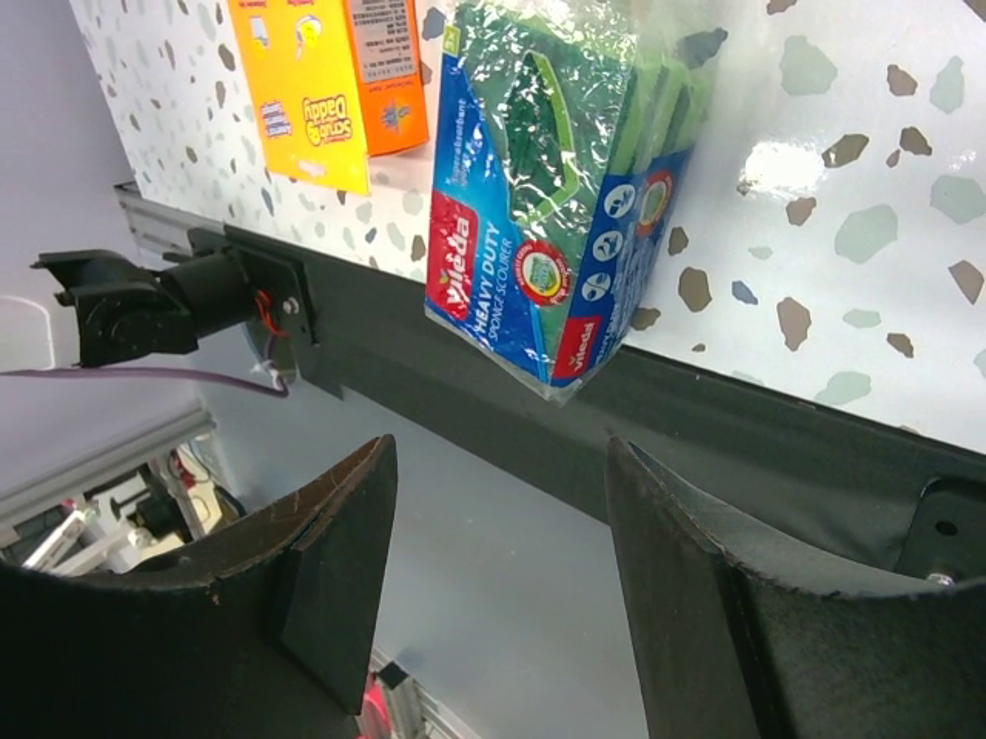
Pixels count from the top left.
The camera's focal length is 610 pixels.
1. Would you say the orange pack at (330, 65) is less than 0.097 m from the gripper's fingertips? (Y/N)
N
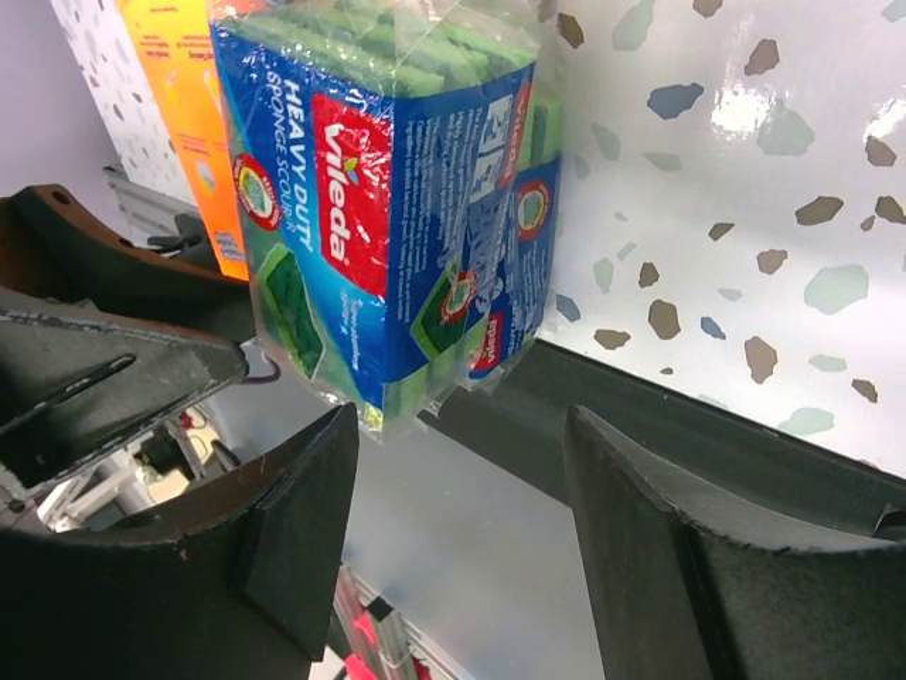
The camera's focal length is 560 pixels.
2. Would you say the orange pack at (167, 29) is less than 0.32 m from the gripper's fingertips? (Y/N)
Y
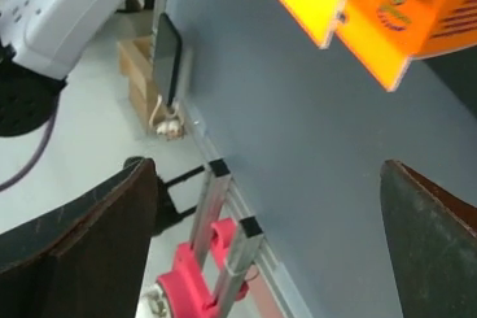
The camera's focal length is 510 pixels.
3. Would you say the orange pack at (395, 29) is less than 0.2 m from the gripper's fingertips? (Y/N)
Y
